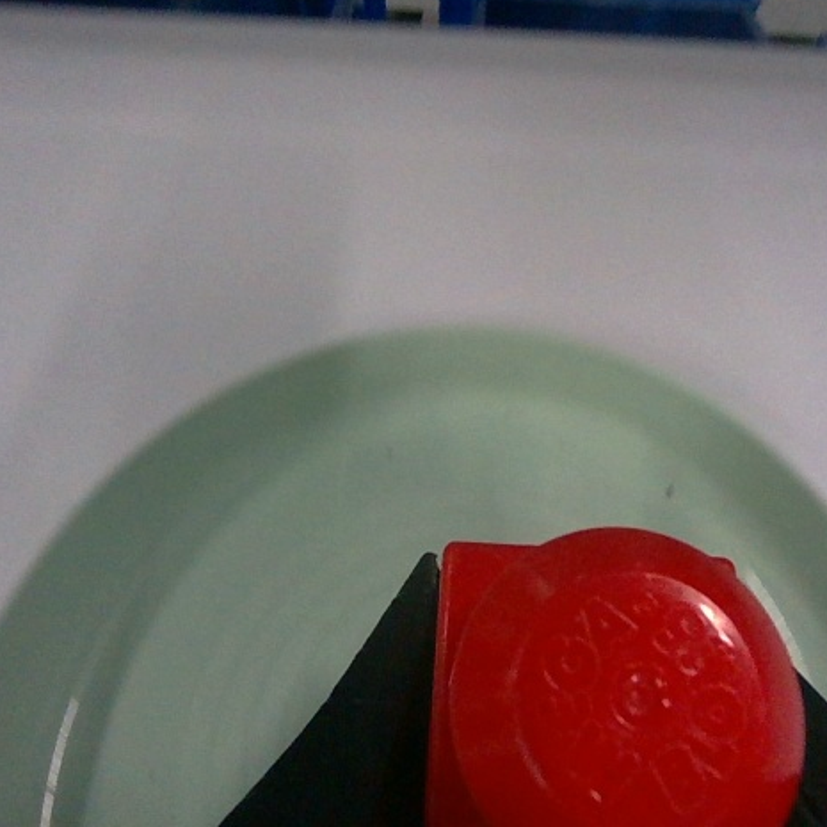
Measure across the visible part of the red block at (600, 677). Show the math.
Physical size ≈ 3.5 cm
Endpoints: (434, 677), (799, 677)
Apparent size = 799 − 434 = 365 px
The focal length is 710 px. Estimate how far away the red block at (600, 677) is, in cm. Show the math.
Depth = focal length × physical size / apparent size = 710 × 3.5 / 365 = 6.8 cm
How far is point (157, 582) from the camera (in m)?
0.156
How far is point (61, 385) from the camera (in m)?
0.192
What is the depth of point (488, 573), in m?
0.081
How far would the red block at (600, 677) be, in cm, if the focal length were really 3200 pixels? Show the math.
Depth = focal length × physical size / apparent size = 3200 × 3.5 / 365 = 30.7 cm
